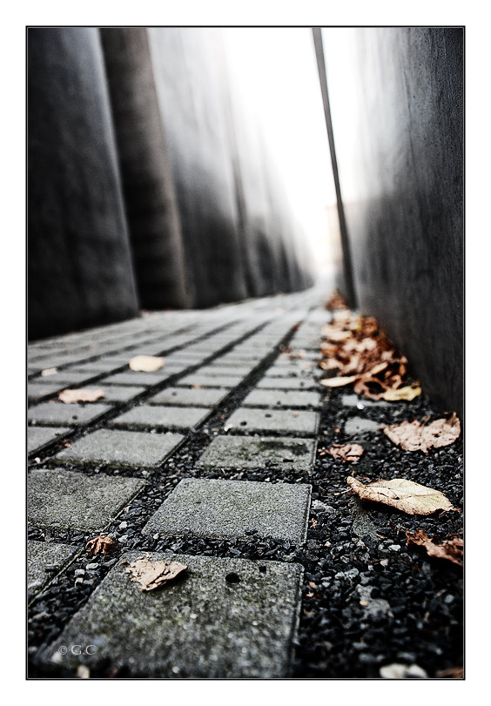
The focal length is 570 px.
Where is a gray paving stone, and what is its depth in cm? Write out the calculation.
Pixel: (189, 621)
Edge pixels: (43, 650), (299, 608)
Span in the image = sqrt((299 - 43)^2 + (650 - 608)^2) = 259 px
Actual span ≈ 11.9 cm
Depth = focal length * actual span / span in the image = 570 * 11.9 / 259 = 26.2 cm
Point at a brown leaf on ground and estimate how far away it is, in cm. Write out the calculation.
Pixel: (402, 495)
Edge pixels: (347, 483), (459, 510)
Span in the image = sqrt((459 - 347)^2 + (510 - 483)^2) = 115 px
Actual span ≈ 6.9 cm
Depth = focal length * actual span / span in the image = 570 * 6.9 / 115 = 34.2 cm
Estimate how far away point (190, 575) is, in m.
0.287
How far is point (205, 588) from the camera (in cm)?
27.9
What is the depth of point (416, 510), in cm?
33.1
